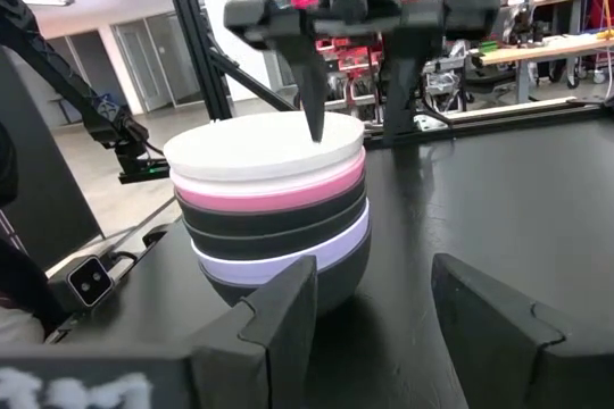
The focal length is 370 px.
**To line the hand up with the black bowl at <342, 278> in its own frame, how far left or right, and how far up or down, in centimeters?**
left 0.8 centimeters / down 9.3 centimeters

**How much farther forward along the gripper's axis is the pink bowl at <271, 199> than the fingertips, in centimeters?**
12.1 centimeters

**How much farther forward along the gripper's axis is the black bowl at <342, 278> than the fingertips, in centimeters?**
14.4 centimeters

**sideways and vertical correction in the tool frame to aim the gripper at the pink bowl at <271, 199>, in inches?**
left 2.1 inches / down 0.9 inches

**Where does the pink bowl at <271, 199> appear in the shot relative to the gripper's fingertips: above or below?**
above

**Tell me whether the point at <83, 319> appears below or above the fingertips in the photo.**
below

